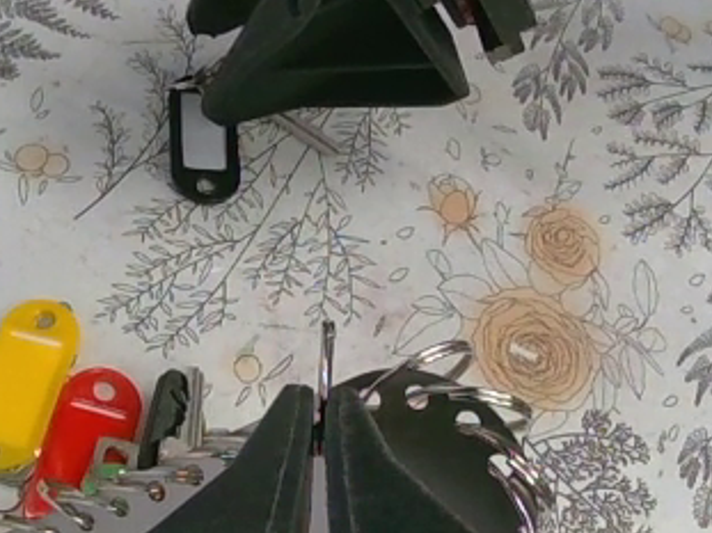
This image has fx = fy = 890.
the spot at pixel <491, 142> observed depth - 308 mm
the spot at pixel <351, 339> → the spot at pixel <337, 264> length - 25 mm
the spot at pixel <351, 339> observed depth - 262 mm
the spot at pixel <708, 410> depth estimate - 277 mm
foreground pick, the spot at pixel <500, 506> vs the spot at pixel <337, 264> - The spot at pixel <500, 506>
the spot at pixel <594, 410> depth value - 269 mm
